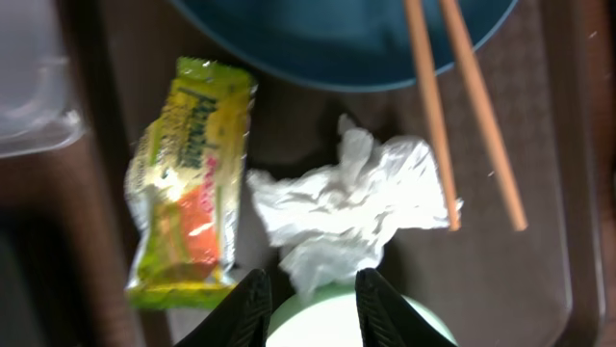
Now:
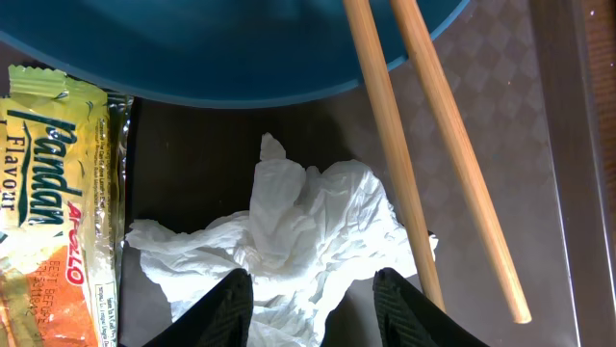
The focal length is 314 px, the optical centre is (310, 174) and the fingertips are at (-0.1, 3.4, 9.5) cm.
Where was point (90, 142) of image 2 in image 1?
[232, 112]
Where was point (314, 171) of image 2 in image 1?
[377, 142]
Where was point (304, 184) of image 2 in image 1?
[374, 148]
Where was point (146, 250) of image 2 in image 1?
[258, 191]
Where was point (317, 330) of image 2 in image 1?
[377, 252]
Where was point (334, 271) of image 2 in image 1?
[389, 214]
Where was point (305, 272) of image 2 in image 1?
[370, 212]
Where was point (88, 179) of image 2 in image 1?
[227, 137]
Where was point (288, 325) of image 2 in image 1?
[357, 248]
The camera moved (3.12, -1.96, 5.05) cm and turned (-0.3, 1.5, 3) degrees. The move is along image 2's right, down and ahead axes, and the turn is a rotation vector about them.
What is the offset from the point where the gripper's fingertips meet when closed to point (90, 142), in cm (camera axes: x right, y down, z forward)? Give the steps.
Same point in image 1: (232, 112)
Lens distortion: small
With the camera's turn undone = (232, 112) rotated by (0.3, -1.5, -3) degrees = (220, 114)
Shift in x = 220 - 90 = 130 px
Pixels from centre = 220 - 310 = -90 px
Depth = (focal length * move right - pixels from centre * move ahead) / shift = (314 * 3.12 - (-90) * 5.05) / 130 = (979.68 - (-454.5)) / 130 = 1434.18 / 130 = 11.0 cm
Right of the camera = (x - centre x) * depth / focal length = (90 - 310) * 11.0 / 314 = -7.7 cm
Down from the camera = (y - centre y) * depth / focal length = (142 - 174) * 11.0 / 314 = -1.1 cm
Offset = (right, down, depth) - fingertips = (-7.7, -1.1, 11.0) - (-0.1, 3.4, 9.5) = (-7.6, -4.5, 1.5) cm
Would the fingertips close on that exact spot? no
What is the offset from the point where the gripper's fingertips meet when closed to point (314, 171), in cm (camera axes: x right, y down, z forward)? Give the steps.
Same point in image 1: (377, 142)
Lens distortion: small
With the camera's turn undone = (377, 142) rotated by (0.3, -1.5, -3) degrees = (367, 137)
Shift in x = 367 - 314 = 53 px
Pixels from centre = 367 - 310 = 57 px
Depth = (focal length * move right - pixels from centre * move ahead) / shift = (314 * 3.12 - 57 * 5.05) / 53 = (979.68 - 287.85) / 53 = 691.83 / 53 = 13.1 cm
Right of the camera = (x - centre x) * depth / focal length = (314 - 310) * 13.1 / 314 = 0.2 cm
Down from the camera = (y - centre y) * depth / focal length = (171 - 174) * 13.1 / 314 = -0.1 cm
Offset = (right, down, depth) - fingertips = (0.2, -0.1, 13.1) - (-0.1, 3.4, 9.5) = (0.3, -3.5, 3.6) cm
Would the fingertips close on that exact spot? no
